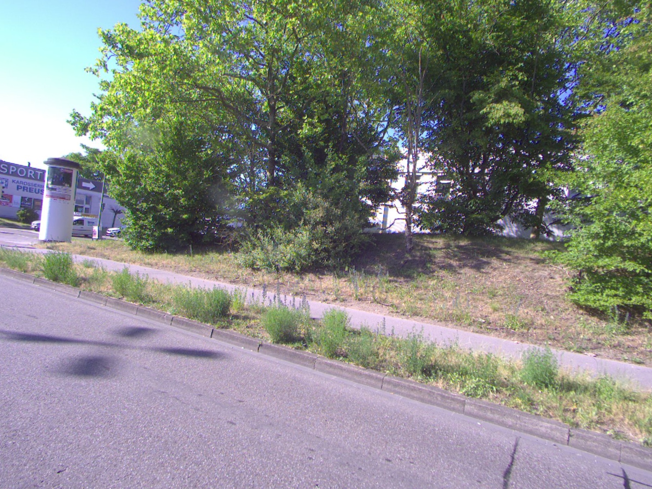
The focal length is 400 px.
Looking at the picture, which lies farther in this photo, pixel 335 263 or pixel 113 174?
pixel 113 174

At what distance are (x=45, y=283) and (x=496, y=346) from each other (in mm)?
9990

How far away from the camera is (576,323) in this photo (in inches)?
344

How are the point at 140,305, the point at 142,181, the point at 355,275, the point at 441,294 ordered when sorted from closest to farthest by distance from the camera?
the point at 140,305 → the point at 441,294 → the point at 355,275 → the point at 142,181

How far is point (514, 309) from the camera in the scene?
9483 mm

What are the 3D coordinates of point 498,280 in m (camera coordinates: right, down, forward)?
(4.67, 0.96, 10.95)

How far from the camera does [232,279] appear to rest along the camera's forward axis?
12.2 m

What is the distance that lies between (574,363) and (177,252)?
546 inches

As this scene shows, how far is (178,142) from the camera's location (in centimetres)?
1527

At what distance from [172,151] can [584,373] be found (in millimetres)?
14432

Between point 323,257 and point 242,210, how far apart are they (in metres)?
3.36

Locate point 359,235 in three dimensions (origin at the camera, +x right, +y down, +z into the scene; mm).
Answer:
(1114, -278, 13583)

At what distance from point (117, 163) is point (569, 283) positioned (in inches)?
621

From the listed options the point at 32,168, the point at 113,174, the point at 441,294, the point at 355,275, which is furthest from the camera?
the point at 32,168

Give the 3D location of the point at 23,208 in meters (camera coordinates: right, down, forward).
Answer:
(-35.38, -4.06, 46.52)

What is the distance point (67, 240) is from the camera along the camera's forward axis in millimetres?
19905

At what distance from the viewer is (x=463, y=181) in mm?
15191

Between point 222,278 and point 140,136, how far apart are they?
11.5m

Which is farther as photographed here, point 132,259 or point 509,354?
point 132,259

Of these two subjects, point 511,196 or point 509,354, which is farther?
point 511,196

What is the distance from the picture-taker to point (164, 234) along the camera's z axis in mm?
15838

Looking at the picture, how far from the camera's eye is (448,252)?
1300cm

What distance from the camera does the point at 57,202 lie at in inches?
766
